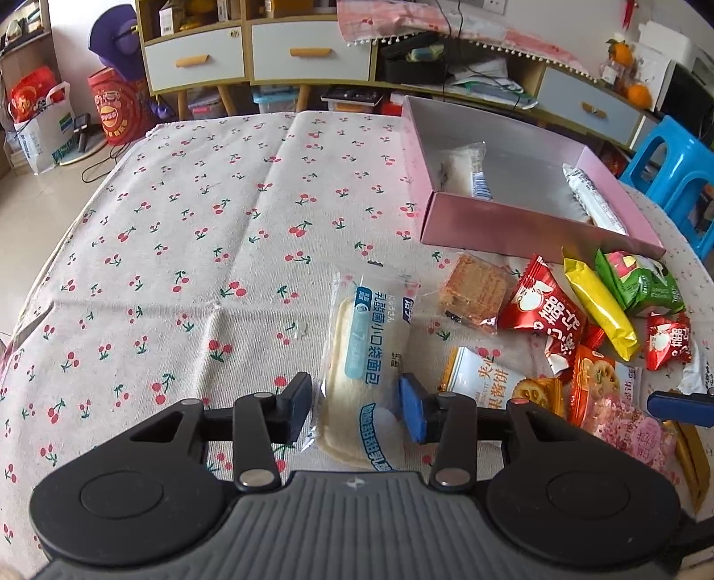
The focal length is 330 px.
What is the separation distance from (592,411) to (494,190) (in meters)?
0.226

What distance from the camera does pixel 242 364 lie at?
17.1 cm

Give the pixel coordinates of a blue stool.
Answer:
[670,164]

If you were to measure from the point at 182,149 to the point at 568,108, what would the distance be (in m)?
1.165

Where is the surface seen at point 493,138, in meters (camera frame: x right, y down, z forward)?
(0.167, -0.198, 0.338)

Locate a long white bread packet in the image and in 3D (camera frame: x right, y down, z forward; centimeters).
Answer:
[366, 348], at (0.6, 2.0, 14.8)

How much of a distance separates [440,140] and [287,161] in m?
0.175

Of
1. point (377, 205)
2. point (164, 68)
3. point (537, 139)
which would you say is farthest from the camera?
point (164, 68)

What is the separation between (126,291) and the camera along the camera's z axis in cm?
19.5

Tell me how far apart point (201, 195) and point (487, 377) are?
26.0cm

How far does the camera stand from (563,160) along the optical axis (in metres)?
0.344

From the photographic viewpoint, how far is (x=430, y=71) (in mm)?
801

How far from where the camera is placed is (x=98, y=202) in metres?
0.253

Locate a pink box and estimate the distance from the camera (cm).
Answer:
[513, 222], 20.9 cm

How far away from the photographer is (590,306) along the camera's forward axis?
17.8 cm

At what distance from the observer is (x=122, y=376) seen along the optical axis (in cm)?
15.8

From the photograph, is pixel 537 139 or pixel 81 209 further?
pixel 81 209

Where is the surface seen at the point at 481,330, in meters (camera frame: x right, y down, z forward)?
(0.075, 0.016, 0.187)

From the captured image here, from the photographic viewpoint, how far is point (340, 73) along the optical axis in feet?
2.753

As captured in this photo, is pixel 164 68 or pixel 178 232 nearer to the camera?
pixel 178 232
